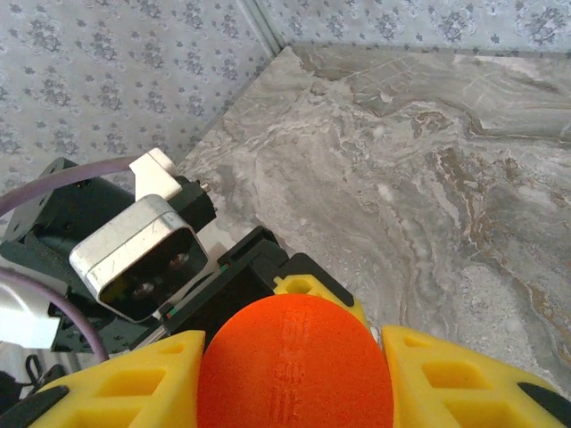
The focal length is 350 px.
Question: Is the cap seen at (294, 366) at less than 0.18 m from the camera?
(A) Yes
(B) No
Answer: A

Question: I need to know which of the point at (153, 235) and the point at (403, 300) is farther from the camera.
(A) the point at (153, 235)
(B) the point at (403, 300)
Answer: B

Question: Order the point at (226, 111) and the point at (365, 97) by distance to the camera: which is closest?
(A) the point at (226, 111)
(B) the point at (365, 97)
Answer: B

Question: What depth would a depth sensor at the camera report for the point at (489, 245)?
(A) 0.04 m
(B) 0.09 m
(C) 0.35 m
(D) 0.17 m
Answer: C

